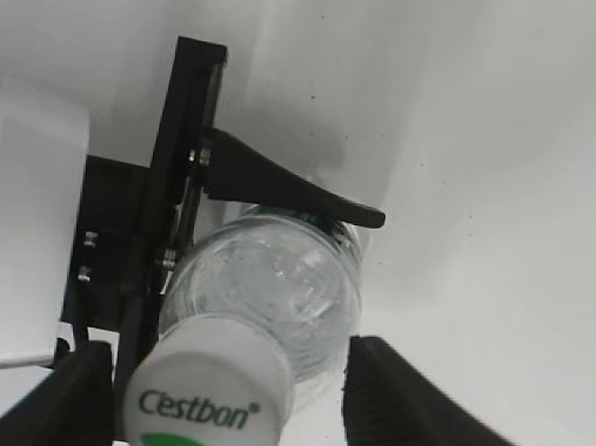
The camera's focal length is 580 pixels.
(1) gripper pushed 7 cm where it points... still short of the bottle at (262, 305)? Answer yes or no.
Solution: No
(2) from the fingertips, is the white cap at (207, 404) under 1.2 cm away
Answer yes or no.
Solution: No
